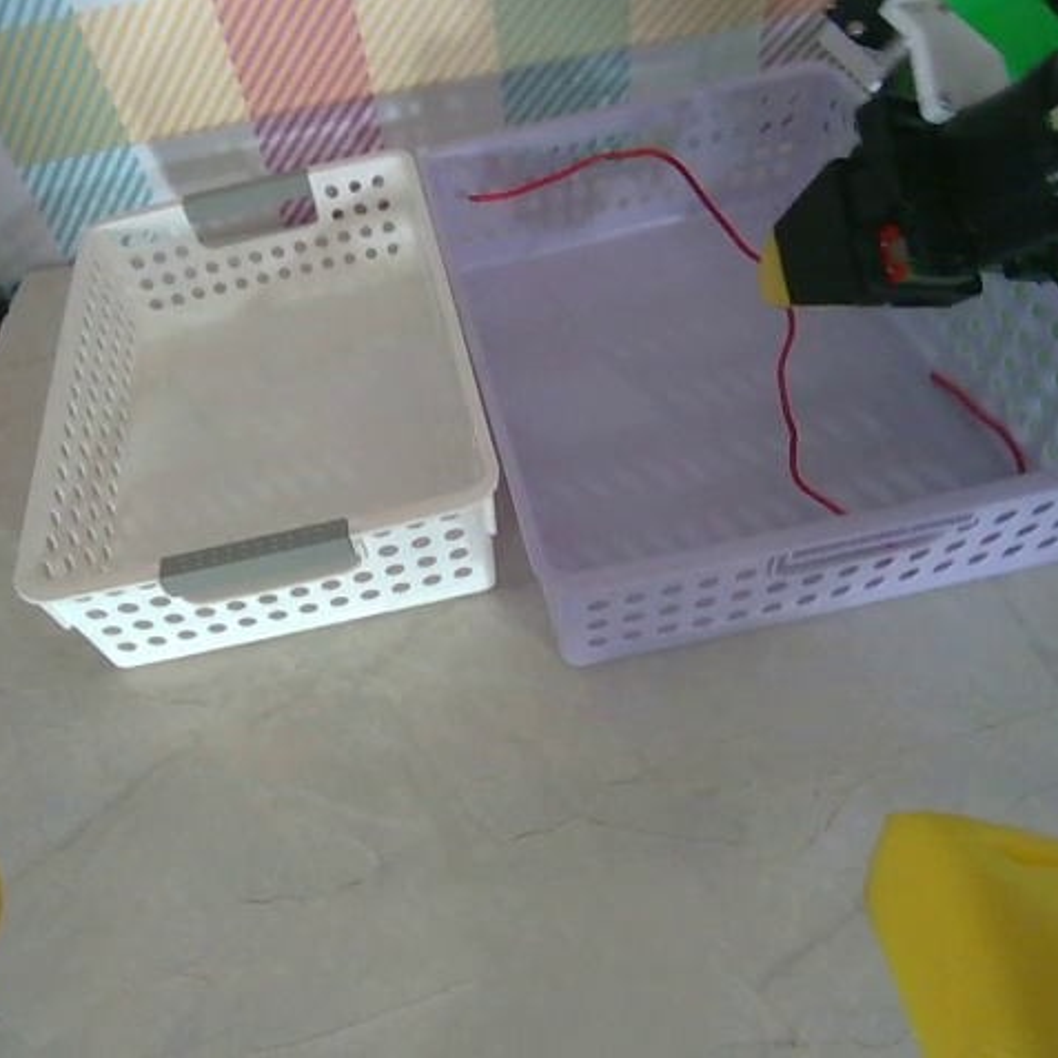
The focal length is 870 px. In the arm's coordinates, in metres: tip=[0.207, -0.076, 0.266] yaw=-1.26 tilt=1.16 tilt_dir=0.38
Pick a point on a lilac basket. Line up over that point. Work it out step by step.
Lilac basket: pixel (704, 597)
Going straight down, the gripper lands: below the picture
Gap right in the picture ≈ 0.082 m
Gap up in the picture ≈ 0.172 m
Picture right, in the arm's axes = (cos(yaw), sin(yaw)) = (cos(-1.26), sin(-1.26)) = (0.306, -0.952)
Picture up, in the arm's axes = (-sin(yaw), cos(yaw)) = (0.952, 0.306)
Move = gap right × picture right + gap up × picture up = 0.082 × (0.306, -0.952) + 0.172 × (0.952, 0.306) = (0.189, -0.025) m
New position = tip + move = (0.207, -0.076) + (0.189, -0.025) = (0.396, -0.101) m
Length of the move = √(0.189² + (-0.025)²) = 0.191 m
Lined up before the move (within 0.02 m)? 0.191 ≥ 0.02, so no
